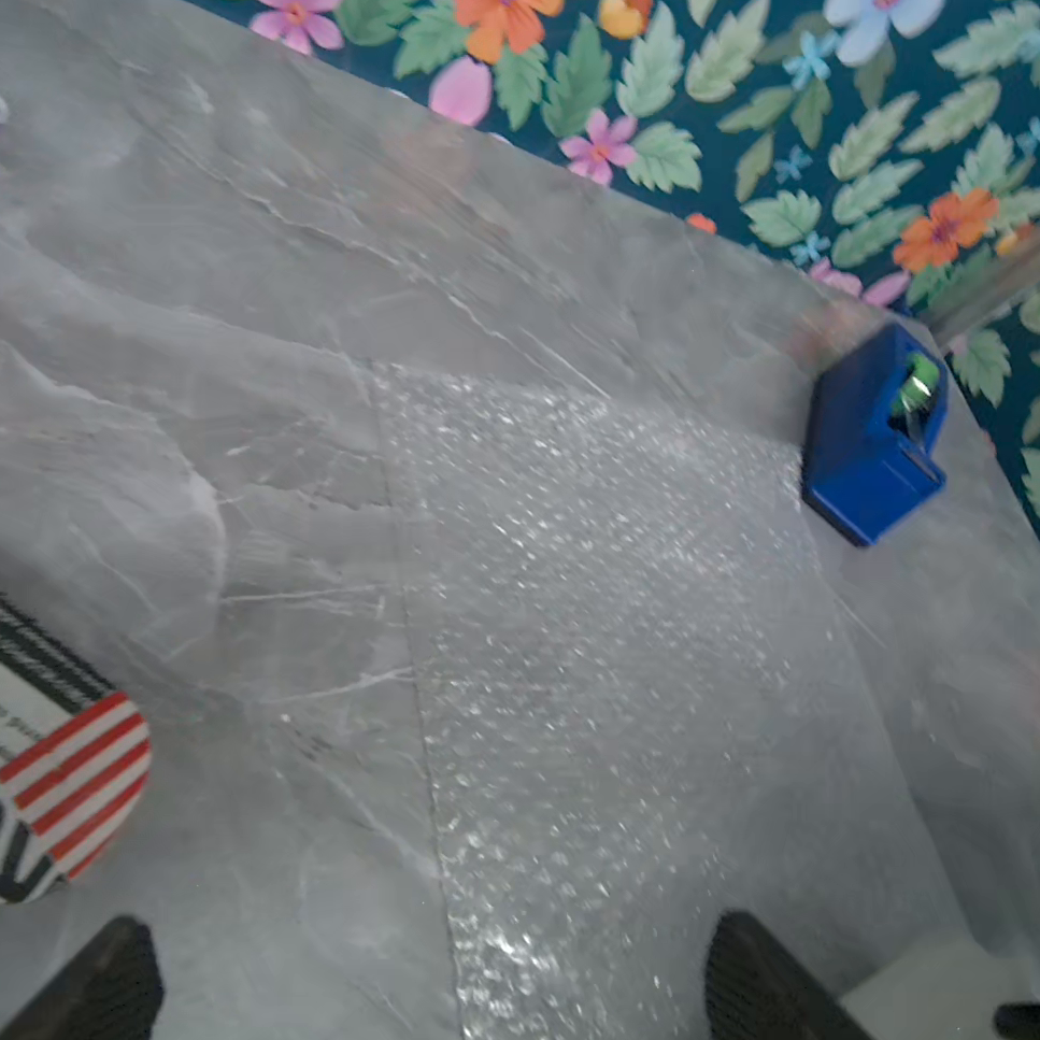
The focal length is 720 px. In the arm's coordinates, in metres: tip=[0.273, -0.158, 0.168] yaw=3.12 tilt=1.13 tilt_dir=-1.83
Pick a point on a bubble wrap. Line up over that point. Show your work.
Bubble wrap: at (656, 744)
Going straight down, the gripper lands at: (206, 1012)
Error right in the picture: about 0.183 m
Error up in the picture: about 0.103 m
Picture right, in the arm's axes = (cos(yaw), sin(yaw)) = (cos(3.12), sin(3.12)) = (-1.000, 0.022)
Picture up, in the arm's axes = (-sin(yaw), cos(yaw)) = (-0.022, -1.000)
Move = error right * picture right + error up * picture up = 0.183 * (-1.000, 0.022) + 0.103 * (-0.022, -1.000) = (-0.185, -0.099) m
Target = tip + move = (0.273, -0.158) + (-0.185, -0.099) = (0.088, -0.257) m
Length of the move = sqrt((-0.185)^2 + (-0.099)^2) = 0.210 m
Lined up to begin with (within 0.02 m)? 0.210 >= 0.02, so no
